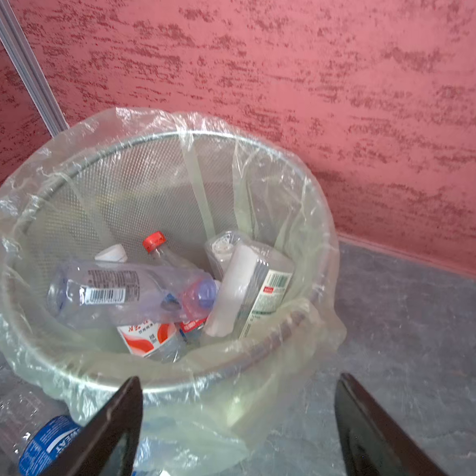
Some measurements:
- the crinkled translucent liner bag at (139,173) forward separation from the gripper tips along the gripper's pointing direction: 26.3 cm
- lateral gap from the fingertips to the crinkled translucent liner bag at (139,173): left by 11.1 cm
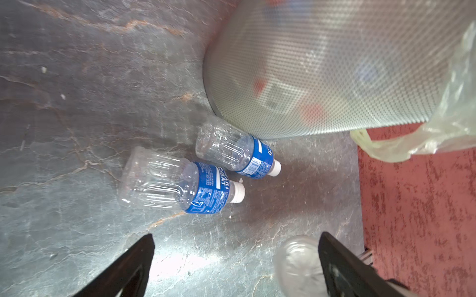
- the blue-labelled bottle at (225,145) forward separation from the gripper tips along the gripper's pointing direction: 15.0 cm
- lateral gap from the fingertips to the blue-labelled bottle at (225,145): left by 1.2 cm
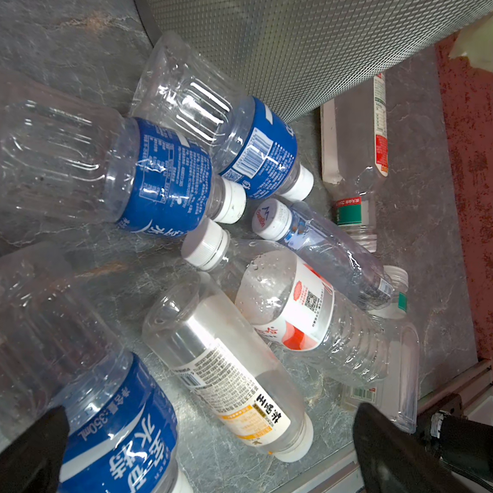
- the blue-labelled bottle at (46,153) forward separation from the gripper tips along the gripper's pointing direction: 7.5 cm
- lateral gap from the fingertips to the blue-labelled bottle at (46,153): left by 7.2 cm
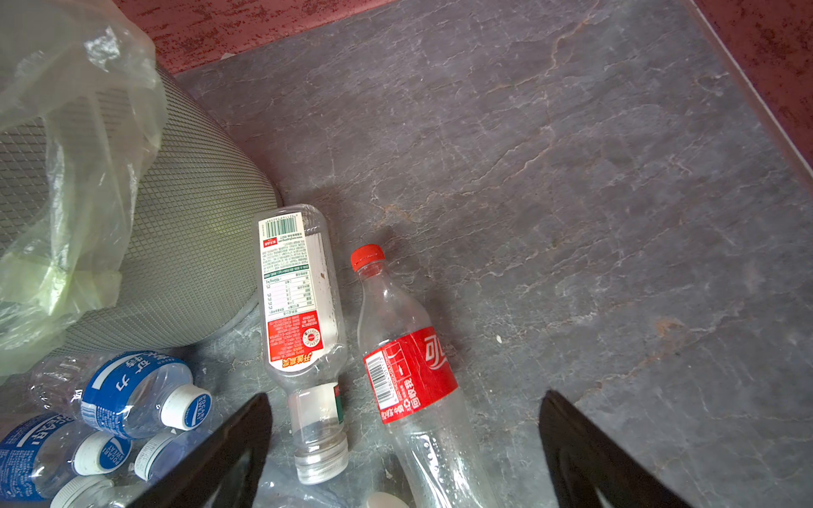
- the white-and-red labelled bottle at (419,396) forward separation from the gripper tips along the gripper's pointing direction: 7.0 cm
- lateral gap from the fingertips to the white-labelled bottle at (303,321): left by 7.5 cm
